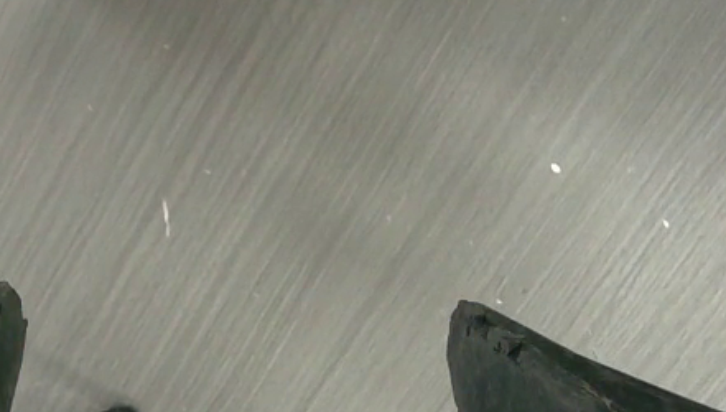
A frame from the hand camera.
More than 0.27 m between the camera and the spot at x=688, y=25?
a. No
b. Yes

b. Yes

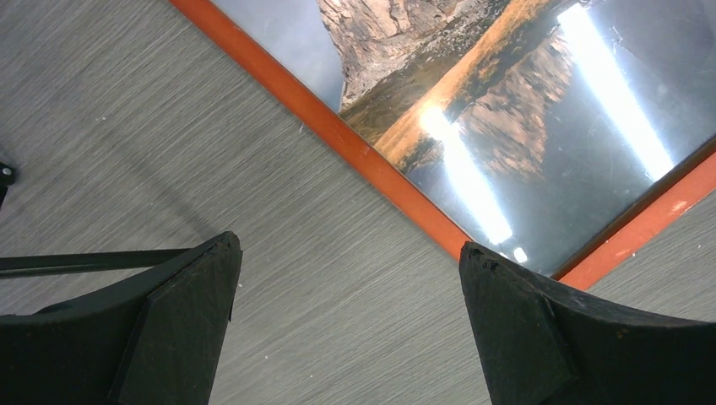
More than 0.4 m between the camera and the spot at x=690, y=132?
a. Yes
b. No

b. No

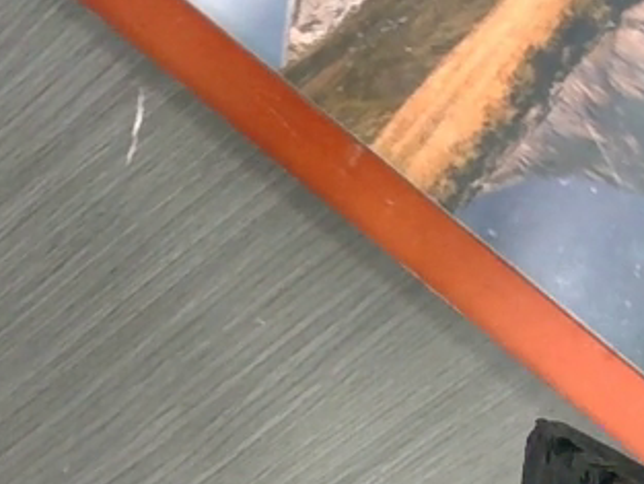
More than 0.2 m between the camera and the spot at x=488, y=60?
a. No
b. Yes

b. Yes

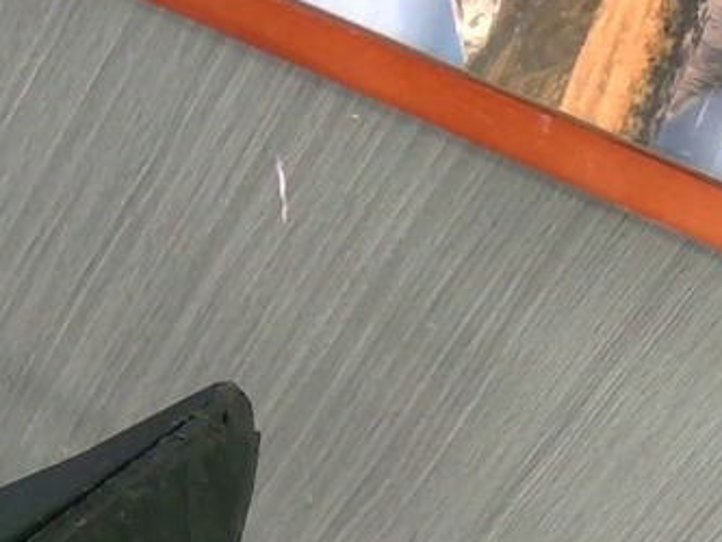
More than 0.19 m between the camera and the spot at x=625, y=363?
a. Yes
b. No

a. Yes

